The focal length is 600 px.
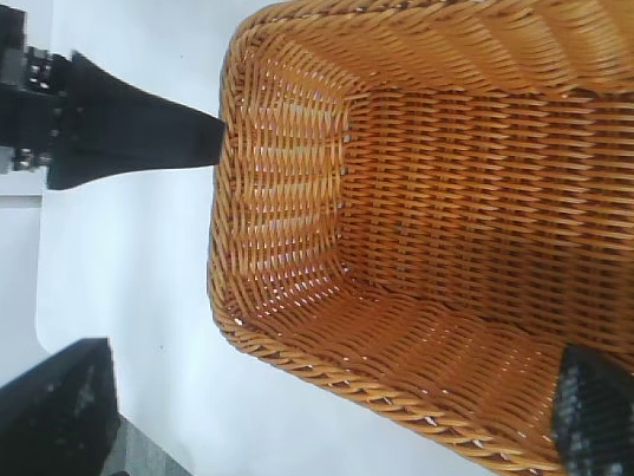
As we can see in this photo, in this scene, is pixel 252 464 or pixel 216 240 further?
pixel 252 464

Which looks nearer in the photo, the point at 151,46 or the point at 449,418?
the point at 449,418

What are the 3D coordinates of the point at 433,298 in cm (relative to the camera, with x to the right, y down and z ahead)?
(6.8, 3.5, 33.9)

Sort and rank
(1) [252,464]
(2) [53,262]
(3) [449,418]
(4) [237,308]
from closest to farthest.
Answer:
(3) [449,418] → (4) [237,308] → (1) [252,464] → (2) [53,262]

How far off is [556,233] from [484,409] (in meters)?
0.095

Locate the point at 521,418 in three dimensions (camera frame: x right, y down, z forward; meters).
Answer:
(0.084, 0.075, 0.244)

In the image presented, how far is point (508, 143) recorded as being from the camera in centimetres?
30.3

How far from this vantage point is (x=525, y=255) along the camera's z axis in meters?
0.299

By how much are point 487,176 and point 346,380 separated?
129 millimetres

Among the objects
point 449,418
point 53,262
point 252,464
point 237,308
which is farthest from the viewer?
point 53,262

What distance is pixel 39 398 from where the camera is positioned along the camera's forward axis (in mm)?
92

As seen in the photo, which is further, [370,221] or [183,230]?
[183,230]

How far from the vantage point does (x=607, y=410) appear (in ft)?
0.322

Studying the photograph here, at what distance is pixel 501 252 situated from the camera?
309 mm

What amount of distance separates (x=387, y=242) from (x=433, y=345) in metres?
0.080

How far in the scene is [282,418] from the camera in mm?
452

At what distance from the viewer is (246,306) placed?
355 mm

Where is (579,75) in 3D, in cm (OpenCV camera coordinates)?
(11.9, -7.4, 26.5)

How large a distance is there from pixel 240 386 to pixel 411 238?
0.713 feet

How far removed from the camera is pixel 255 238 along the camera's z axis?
360mm

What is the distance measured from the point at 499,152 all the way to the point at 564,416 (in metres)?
0.215

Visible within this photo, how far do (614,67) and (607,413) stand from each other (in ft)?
0.651

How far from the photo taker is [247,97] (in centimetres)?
33.8
